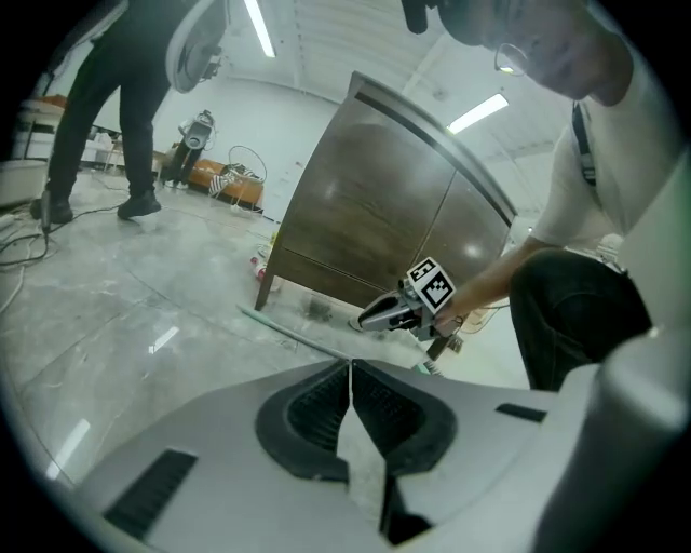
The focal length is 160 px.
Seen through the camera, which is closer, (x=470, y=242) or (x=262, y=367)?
(x=262, y=367)

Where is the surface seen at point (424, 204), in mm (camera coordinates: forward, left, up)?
(437, -229, 217)

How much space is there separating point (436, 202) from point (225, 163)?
3946 mm

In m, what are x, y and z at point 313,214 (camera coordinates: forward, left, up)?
(0.394, 0.088, 0.160)

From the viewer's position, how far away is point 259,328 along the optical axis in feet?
1.275

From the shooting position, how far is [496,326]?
1.526 metres

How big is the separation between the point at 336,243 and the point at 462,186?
0.462 m

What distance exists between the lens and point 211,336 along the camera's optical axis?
28.2 cm

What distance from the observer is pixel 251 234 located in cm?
118.5

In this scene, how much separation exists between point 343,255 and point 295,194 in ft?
0.664

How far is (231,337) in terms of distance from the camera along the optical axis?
1.029ft

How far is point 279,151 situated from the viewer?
2539mm

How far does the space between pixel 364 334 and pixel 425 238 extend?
1.387ft

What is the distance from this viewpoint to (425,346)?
76.1cm

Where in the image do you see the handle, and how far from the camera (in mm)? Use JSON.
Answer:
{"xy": [290, 333], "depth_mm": 429}

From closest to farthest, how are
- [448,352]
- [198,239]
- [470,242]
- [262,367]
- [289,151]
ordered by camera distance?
[262,367] < [470,242] < [198,239] < [448,352] < [289,151]

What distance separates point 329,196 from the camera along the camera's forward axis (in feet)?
1.268
